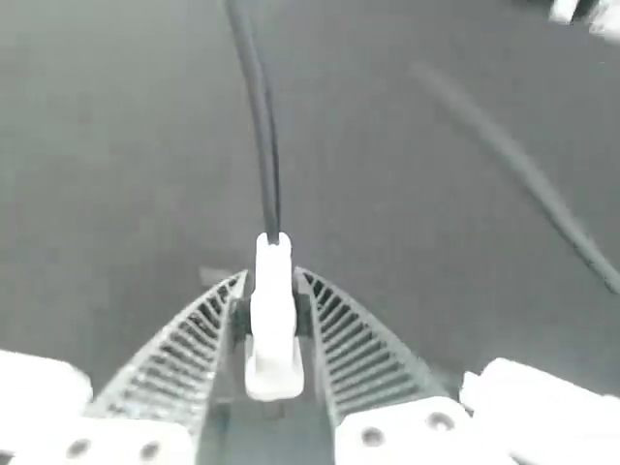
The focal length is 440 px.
The distance between the lens and the white two-prong plug located at (271, 320) is 5 in.
Point (170, 311) is at a depth of 8 in.
The nearer to the camera, of point (354, 279) and point (323, 95), is point (354, 279).
Relative to the camera, point (443, 196) sits at a depth of 10 in.
Point (619, 181) sits 10 in from the camera.
Point (604, 265) lies at roughly 9 in from the camera.
Point (577, 210) has a depth from the camera of 10 in.
